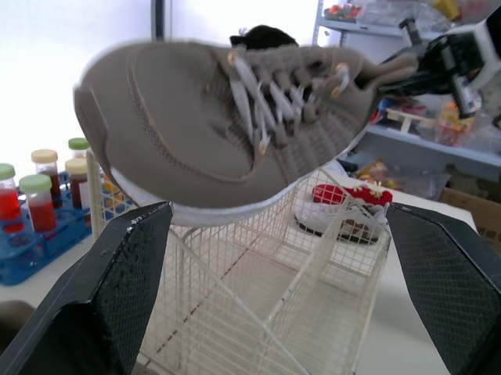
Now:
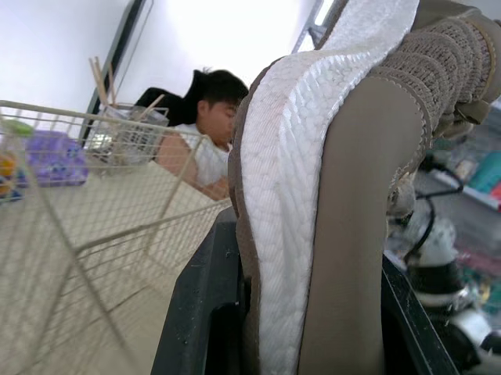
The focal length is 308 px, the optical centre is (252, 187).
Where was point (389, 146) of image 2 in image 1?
moved
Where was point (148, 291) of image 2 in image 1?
[248, 254]
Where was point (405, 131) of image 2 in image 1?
moved
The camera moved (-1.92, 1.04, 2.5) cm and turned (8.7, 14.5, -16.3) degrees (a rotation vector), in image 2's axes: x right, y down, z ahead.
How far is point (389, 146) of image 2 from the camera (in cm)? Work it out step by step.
Same point in image 1: it moved, so can't triangulate
Depth by eye ~ 6.8 cm
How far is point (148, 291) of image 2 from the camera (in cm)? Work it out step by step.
Same point in image 1: (248, 254)
Lens distortion: small
Corrected for the turn = (248, 254) rotated by (-8.7, -14.5, 16.3) degrees = (139, 293)
Disparity in x = 139 - 148 = -9 px, too small to triangulate
Depth by eye ~ 40.8 cm
